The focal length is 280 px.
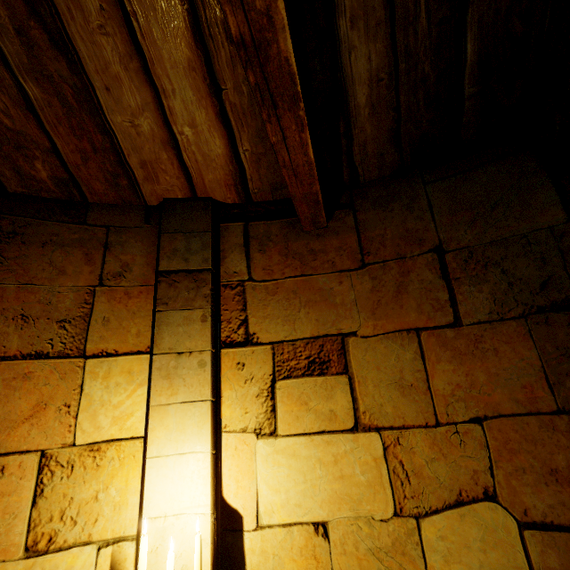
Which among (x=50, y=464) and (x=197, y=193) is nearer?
(x=50, y=464)

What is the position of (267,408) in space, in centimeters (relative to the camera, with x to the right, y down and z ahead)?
(-14, 101, 233)

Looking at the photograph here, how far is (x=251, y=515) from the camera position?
210 cm

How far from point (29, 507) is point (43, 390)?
76 cm

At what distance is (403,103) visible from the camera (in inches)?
79.2

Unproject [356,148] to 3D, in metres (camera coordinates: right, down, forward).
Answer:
(0.60, -1.14, 2.37)

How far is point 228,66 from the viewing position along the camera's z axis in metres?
1.68

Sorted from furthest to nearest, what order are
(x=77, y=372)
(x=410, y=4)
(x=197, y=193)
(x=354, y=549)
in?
(x=197, y=193)
(x=77, y=372)
(x=354, y=549)
(x=410, y=4)

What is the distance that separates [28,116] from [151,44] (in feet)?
3.42

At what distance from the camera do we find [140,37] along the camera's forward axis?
1512 mm

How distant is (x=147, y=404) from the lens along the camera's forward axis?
2.24 meters

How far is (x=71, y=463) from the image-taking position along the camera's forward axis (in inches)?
82.1

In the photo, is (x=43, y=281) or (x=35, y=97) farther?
(x=43, y=281)

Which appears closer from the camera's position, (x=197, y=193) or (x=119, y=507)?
(x=119, y=507)

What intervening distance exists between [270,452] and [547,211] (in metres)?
2.75

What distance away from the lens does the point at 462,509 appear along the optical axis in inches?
74.4

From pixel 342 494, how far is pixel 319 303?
1.46m

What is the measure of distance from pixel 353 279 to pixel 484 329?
104 cm

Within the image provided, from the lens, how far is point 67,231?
103 inches

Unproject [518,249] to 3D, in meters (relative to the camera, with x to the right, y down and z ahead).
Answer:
(1.74, -0.26, 2.12)

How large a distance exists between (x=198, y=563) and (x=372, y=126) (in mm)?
3182

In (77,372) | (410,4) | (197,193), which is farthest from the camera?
(197,193)

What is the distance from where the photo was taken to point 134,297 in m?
2.55
